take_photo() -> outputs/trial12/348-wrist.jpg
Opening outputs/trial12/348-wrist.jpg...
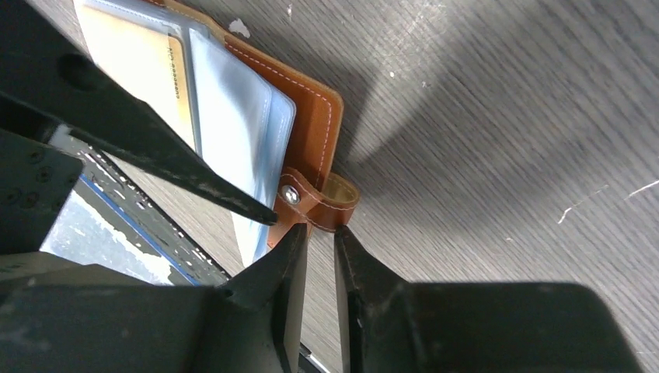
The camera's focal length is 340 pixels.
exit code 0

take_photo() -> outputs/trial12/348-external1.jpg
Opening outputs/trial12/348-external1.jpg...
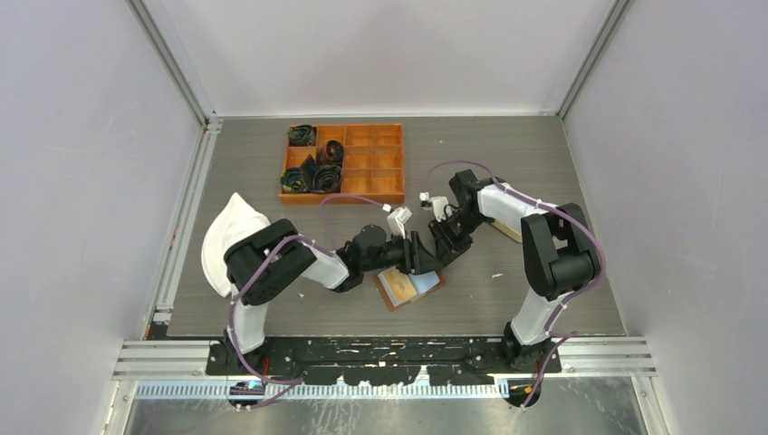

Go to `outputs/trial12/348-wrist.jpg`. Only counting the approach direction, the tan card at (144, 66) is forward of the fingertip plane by 2.5 inches.
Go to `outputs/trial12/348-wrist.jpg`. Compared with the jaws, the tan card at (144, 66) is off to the left.
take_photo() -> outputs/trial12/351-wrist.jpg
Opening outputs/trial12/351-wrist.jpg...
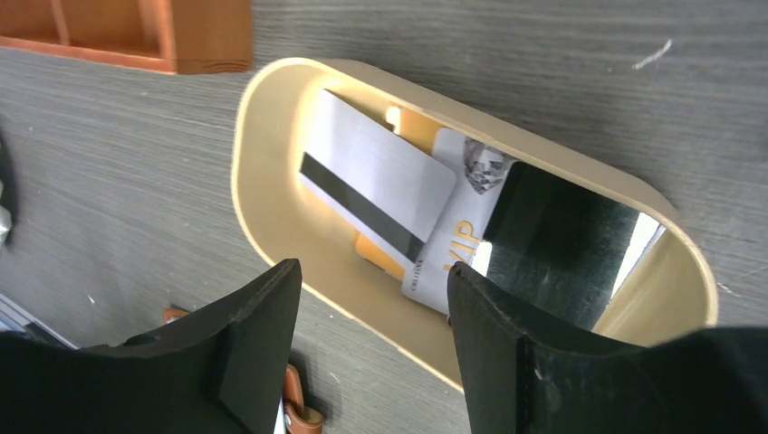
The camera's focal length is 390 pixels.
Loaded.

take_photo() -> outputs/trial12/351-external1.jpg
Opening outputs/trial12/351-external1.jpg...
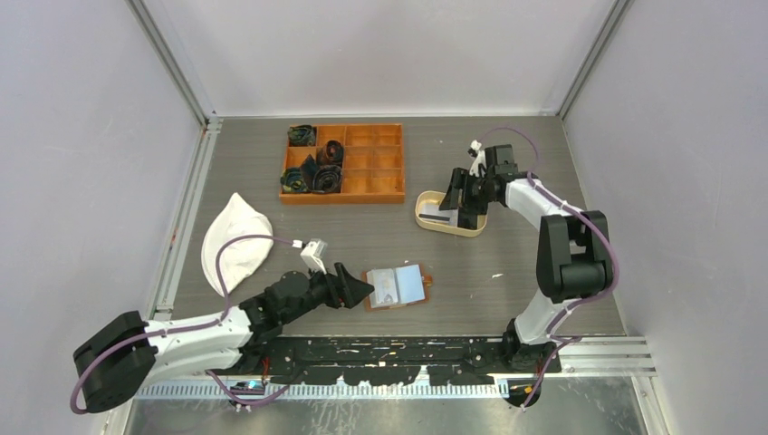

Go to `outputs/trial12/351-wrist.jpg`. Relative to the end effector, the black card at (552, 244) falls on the right.
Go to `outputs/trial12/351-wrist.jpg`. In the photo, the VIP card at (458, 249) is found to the right of the gripper.
